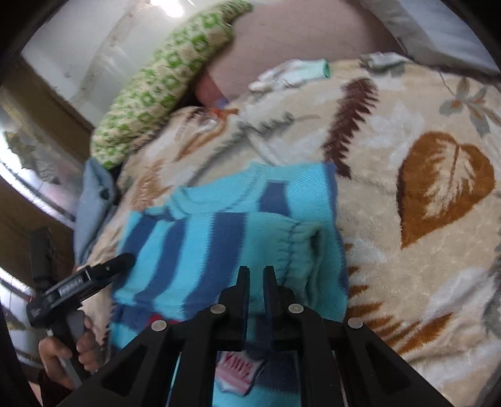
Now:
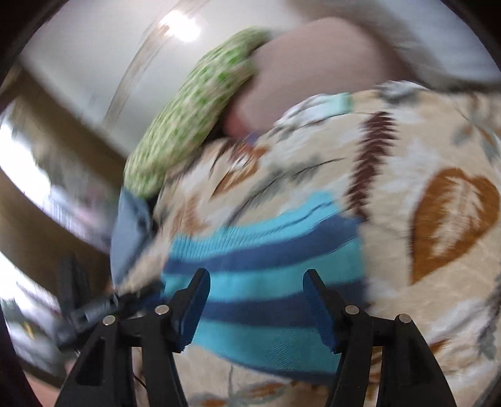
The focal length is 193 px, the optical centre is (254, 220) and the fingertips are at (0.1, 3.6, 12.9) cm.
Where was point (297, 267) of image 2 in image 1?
[265, 226]
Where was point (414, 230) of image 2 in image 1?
[402, 186]
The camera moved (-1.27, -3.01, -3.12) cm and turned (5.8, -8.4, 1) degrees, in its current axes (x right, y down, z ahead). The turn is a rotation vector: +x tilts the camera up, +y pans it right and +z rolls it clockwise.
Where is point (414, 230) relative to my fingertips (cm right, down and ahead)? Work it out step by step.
In image 1: (402, 186)
Lens distortion: too large to triangulate
Depth by eye: about 14.4 cm
Right of the camera: about 16.1 cm
Down from the camera: about 1.0 cm
Offset = (right, down, depth) - fingertips = (16.1, 1.0, 14.4) - (0.1, 3.6, 12.9) = (16.0, -2.6, 1.5) cm
Between the fingers? no
